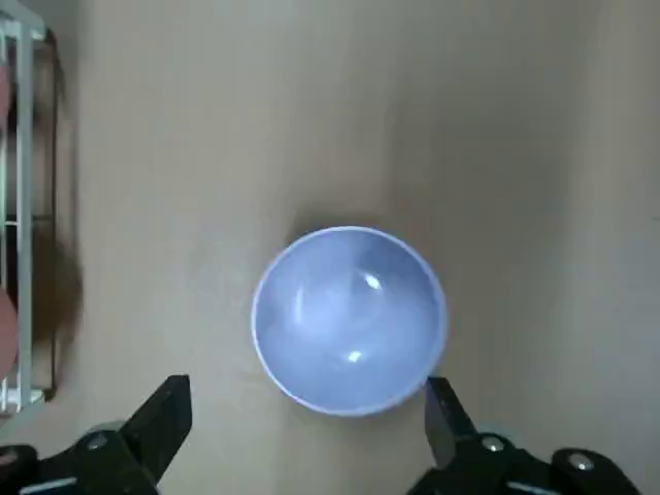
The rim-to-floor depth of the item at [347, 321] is 1.5in.
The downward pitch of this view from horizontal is 86 deg.
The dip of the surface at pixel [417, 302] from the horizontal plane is 52 deg.
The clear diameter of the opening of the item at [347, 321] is 5.1in.
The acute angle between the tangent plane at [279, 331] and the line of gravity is 39 deg.
